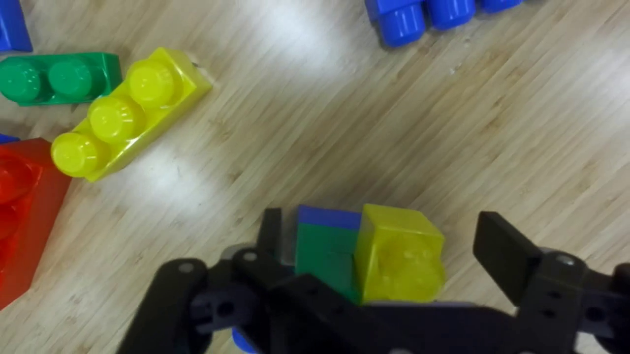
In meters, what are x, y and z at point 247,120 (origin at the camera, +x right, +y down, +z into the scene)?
(-0.048, -0.042, 0.258)

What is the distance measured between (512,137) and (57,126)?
329 millimetres

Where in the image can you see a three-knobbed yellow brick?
(133,118)

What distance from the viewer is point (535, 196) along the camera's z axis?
27.6 cm

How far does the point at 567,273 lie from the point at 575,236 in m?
0.221

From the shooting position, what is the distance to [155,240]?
28.1cm

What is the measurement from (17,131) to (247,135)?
0.542 ft

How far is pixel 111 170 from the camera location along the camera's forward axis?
244 mm

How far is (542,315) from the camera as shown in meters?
0.084

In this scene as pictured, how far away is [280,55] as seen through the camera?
0.247 meters

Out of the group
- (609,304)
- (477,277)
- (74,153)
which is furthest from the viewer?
(477,277)

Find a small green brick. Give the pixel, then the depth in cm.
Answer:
[59,79], 21.5 cm

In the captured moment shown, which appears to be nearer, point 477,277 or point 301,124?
point 301,124

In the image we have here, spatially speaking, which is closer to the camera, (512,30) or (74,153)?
(74,153)

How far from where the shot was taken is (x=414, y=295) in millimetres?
153

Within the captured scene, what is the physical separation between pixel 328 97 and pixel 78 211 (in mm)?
207

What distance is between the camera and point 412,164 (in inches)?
10.53

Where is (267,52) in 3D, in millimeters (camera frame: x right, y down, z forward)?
(-33, -87, 246)

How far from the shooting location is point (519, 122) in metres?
0.261
